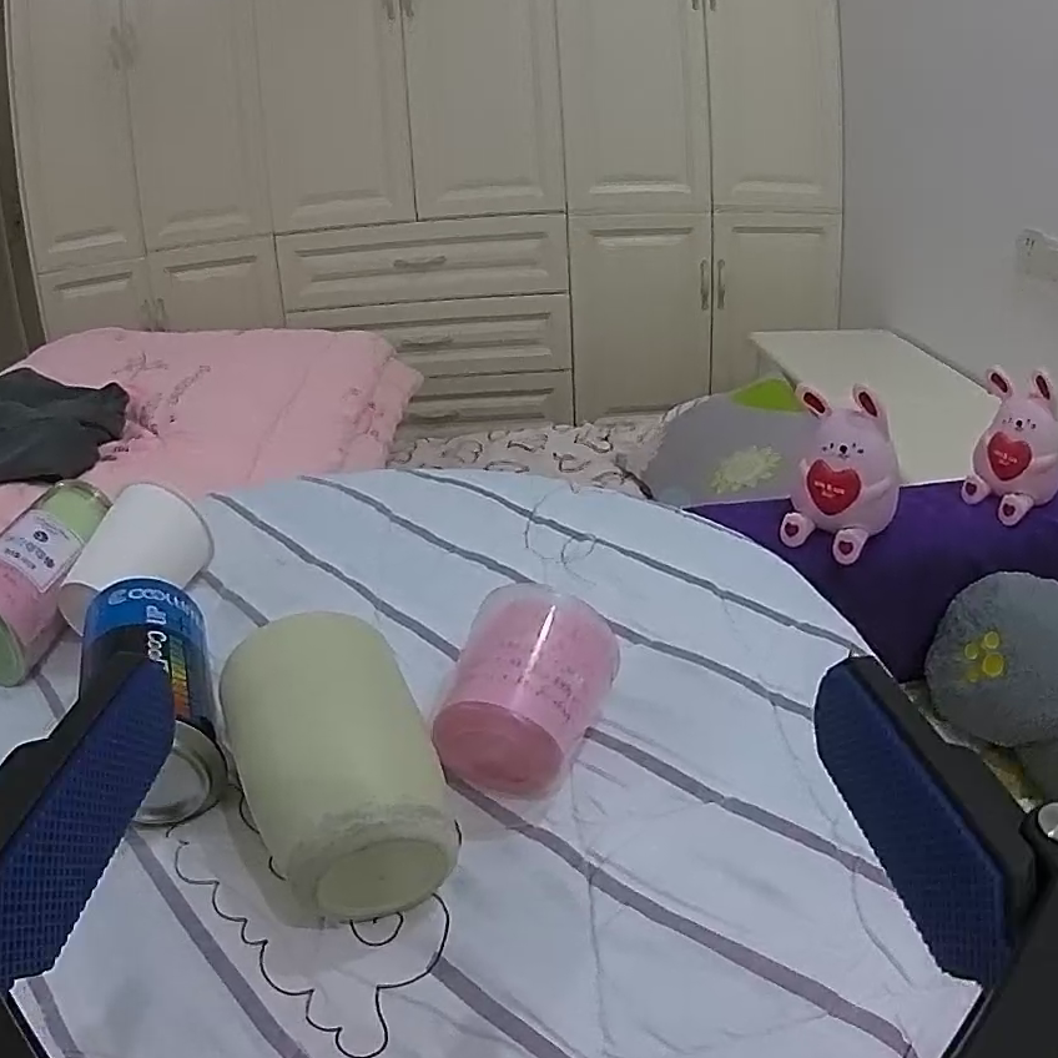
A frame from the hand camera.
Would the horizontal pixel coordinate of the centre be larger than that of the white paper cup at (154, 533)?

Yes.

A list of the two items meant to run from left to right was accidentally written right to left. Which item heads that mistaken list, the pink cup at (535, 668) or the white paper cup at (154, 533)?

The pink cup.

